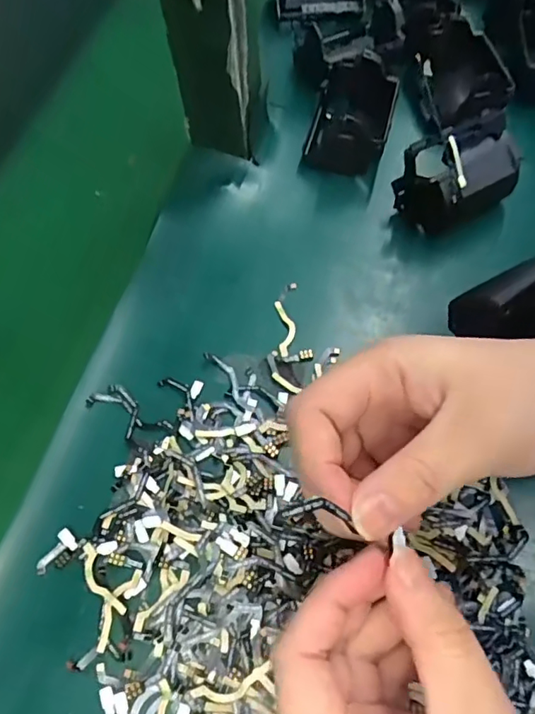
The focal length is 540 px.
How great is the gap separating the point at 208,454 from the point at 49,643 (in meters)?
0.112

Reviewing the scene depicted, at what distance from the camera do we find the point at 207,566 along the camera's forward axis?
24.0 centimetres

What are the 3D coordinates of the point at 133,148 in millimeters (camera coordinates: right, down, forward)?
(-145, -220, 599)

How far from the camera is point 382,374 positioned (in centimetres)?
18.9

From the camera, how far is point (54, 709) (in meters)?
0.219

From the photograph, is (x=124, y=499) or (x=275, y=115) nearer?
(x=124, y=499)

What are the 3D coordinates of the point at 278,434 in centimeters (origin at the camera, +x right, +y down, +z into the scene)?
(0.6, 4.2, 27.7)

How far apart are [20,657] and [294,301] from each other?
22.8 cm

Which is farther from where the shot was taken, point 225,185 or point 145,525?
point 225,185

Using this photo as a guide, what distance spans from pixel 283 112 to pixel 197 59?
3.92 inches

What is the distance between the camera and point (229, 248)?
1.138 ft

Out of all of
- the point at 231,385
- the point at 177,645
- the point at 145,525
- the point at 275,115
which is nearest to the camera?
the point at 177,645

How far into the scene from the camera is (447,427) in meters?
0.174

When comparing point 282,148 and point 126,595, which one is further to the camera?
point 282,148

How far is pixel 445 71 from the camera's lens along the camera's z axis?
0.407m

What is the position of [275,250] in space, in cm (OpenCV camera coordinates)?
(0.5, -6.5, 34.5)

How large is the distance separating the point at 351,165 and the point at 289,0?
0.202 m

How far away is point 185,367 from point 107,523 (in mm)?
94

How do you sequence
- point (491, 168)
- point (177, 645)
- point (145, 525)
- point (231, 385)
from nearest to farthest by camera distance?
point (177, 645) < point (145, 525) < point (231, 385) < point (491, 168)

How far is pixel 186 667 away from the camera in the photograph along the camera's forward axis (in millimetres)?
224

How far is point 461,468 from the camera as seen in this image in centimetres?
17.2

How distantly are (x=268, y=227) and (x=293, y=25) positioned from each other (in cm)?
20.9

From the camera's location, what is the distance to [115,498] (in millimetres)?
263
